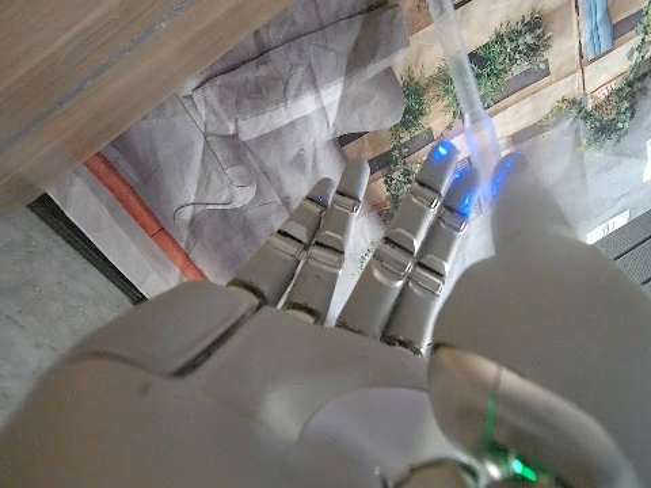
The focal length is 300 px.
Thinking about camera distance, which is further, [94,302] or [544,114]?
[94,302]

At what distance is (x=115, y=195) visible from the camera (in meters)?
0.71

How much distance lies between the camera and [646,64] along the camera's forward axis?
59.1 centimetres

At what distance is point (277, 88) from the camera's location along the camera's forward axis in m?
0.63

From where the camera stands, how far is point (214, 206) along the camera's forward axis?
0.72 metres

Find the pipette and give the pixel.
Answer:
(468, 82)

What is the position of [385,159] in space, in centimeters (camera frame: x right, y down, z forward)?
(14.0, -17.7, 67.4)

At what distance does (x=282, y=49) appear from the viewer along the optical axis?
24.11 inches

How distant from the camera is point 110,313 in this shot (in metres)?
0.75

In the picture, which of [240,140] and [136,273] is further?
[136,273]

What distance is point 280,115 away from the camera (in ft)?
2.12

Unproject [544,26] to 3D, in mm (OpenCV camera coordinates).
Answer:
(450, -414, 566)

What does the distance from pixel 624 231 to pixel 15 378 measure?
92.43 inches

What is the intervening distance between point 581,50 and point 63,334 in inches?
45.82

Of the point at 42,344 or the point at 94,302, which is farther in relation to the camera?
the point at 94,302

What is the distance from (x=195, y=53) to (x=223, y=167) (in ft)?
0.69

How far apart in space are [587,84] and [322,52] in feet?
1.93

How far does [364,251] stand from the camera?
2.576ft
